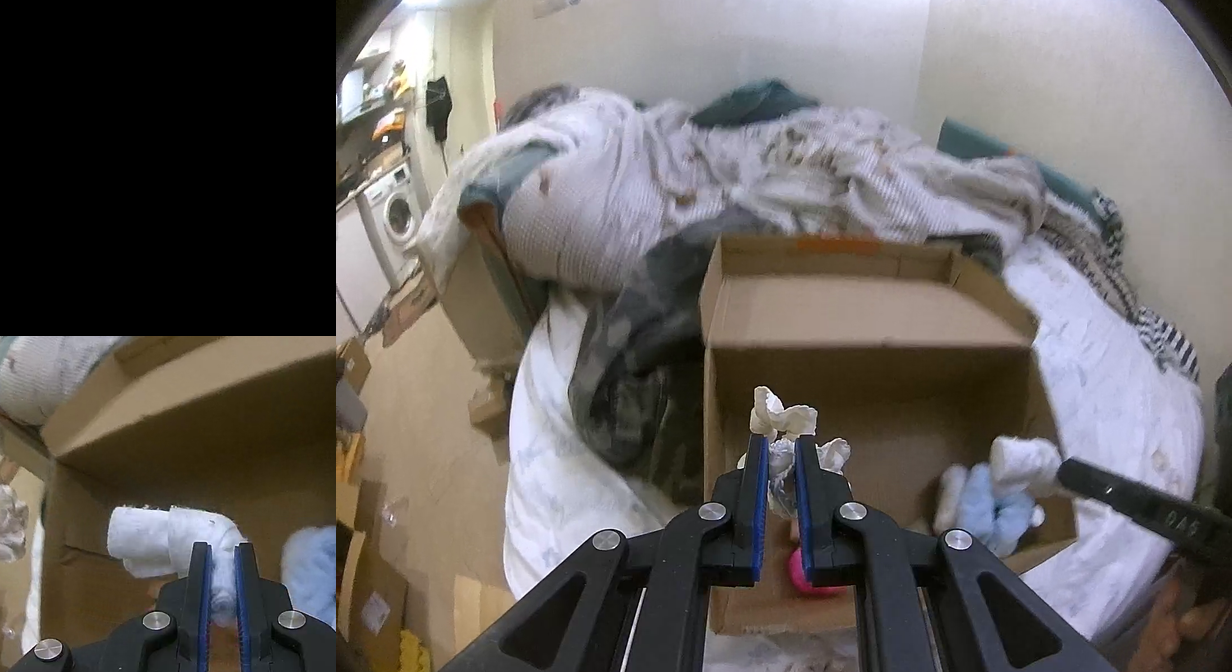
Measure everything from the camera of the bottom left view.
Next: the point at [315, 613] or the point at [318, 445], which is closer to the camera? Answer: point at [315, 613]
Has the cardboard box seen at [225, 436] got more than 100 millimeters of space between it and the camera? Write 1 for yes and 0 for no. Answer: 1
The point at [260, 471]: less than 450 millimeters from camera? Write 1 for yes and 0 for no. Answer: 1
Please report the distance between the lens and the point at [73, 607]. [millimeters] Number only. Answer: 312
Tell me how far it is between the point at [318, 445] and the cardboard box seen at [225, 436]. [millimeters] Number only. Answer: 80
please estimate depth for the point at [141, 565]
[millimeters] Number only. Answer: 160
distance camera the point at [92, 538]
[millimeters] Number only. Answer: 350
